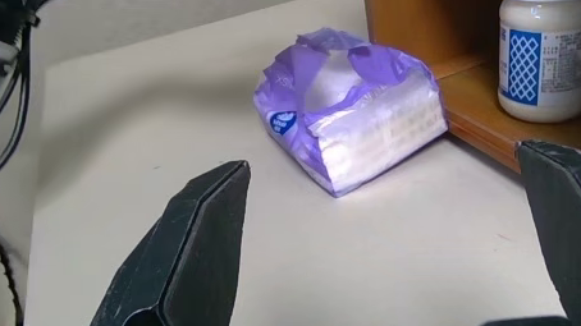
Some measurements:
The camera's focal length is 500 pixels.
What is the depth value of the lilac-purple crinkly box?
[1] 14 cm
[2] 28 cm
2
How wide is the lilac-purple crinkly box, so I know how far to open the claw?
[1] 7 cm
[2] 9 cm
2
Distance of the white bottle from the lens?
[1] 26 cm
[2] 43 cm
1
